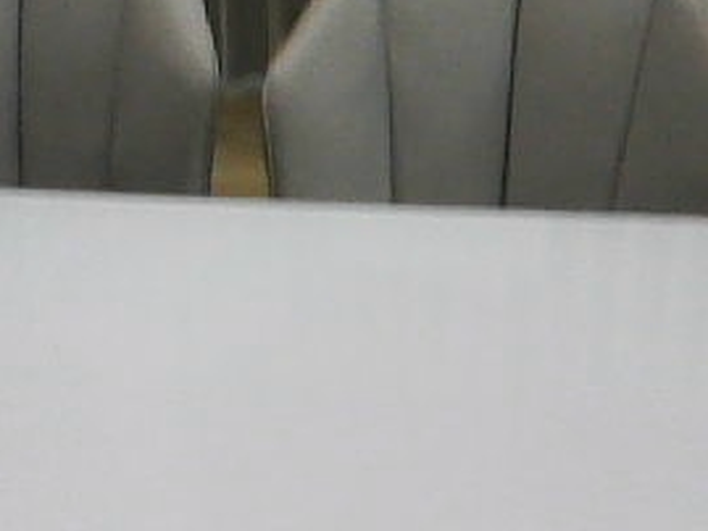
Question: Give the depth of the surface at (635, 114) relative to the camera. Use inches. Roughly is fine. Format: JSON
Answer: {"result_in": 50}

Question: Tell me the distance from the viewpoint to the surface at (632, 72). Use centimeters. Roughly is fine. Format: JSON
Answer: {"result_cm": 128}

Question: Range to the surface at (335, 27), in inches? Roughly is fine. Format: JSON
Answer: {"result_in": 51}

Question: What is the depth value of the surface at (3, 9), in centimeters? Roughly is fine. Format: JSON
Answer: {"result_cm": 143}

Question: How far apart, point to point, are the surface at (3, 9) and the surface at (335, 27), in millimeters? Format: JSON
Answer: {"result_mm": 389}

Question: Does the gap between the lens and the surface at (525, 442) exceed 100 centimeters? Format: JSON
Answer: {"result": false}

